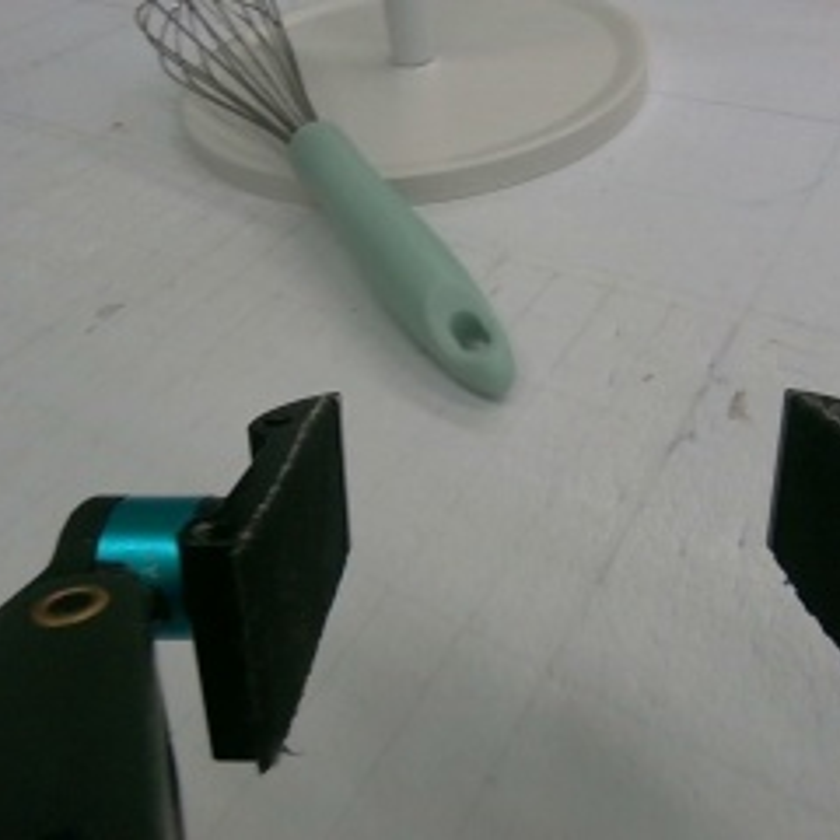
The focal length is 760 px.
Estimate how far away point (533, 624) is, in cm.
16.3
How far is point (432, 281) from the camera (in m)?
0.213
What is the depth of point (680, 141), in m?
0.295
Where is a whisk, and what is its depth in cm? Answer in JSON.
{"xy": [229, 57], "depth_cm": 36.1}
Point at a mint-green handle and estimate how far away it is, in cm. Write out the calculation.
Position in the image: (418, 278)
Edges: (372, 284), (435, 234)
Span in the image = sqrt((435 - 372)**2 + (284 - 234)**2) = 80 px
True span ~ 2.4 cm
Depth = focal length * true span / span in the image = 760 * 2.4 / 80 = 22.8 cm
